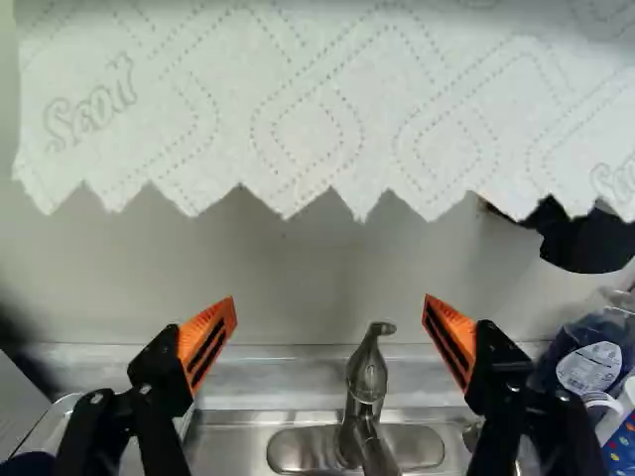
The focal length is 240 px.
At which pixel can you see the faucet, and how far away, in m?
[367,381], 0.256 m

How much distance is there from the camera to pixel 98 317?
35.7 centimetres

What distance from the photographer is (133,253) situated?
30.6cm

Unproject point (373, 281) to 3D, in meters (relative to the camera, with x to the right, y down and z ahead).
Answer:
(0.066, 0.049, 0.335)

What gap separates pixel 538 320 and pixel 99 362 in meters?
0.718

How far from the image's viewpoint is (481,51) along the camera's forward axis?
0.066 meters

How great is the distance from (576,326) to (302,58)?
0.504 meters

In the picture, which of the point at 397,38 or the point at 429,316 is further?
the point at 429,316

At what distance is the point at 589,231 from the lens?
196 mm

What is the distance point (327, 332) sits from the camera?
38.4 cm

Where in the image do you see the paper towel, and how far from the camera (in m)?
[327,110], 0.067 m

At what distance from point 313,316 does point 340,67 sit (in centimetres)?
34.1

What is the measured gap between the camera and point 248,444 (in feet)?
1.136

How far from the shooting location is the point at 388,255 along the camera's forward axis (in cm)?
31.5

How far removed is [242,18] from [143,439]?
0.464 ft

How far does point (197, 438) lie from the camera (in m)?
0.349

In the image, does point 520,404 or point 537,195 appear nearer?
point 537,195

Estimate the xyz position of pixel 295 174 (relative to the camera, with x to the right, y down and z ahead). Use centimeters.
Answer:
(-0.9, -2.1, 6.7)

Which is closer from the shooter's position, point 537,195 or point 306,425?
point 537,195
